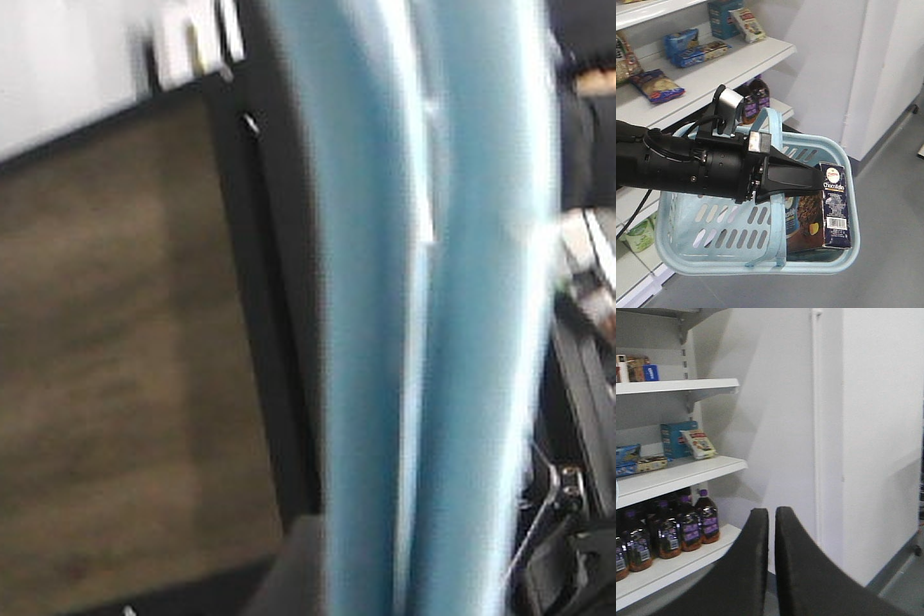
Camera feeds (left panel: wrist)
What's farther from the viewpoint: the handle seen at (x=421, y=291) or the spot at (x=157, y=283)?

The spot at (x=157, y=283)

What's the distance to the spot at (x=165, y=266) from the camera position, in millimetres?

1394 millimetres

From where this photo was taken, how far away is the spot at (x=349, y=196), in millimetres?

62 millimetres

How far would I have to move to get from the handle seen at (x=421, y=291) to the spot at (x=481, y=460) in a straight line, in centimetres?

1.2 centimetres

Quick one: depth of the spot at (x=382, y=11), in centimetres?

5.8 centimetres

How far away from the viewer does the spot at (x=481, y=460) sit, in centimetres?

6.5 centimetres

